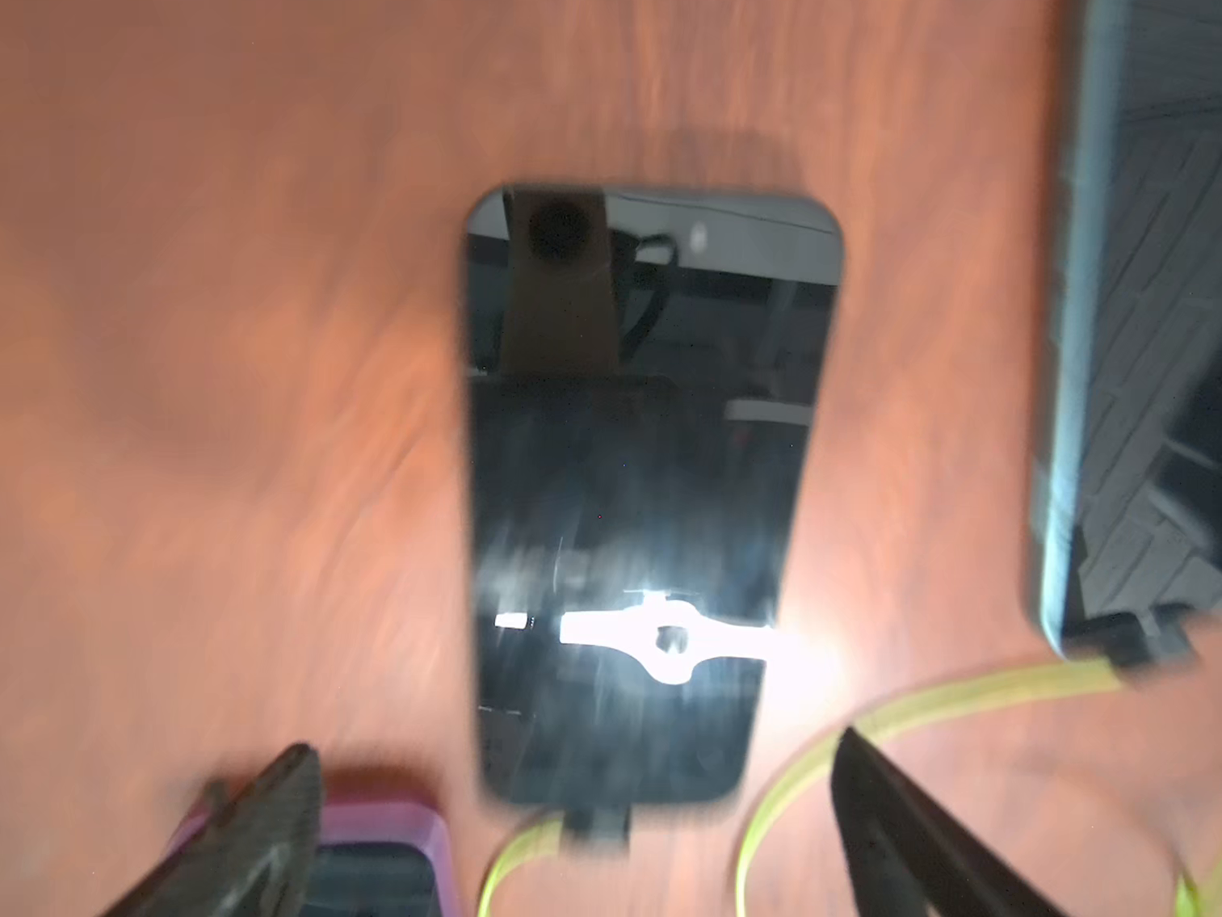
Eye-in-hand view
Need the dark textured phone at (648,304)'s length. Approximately 15.6 cm
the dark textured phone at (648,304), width Approximately 7.9 cm
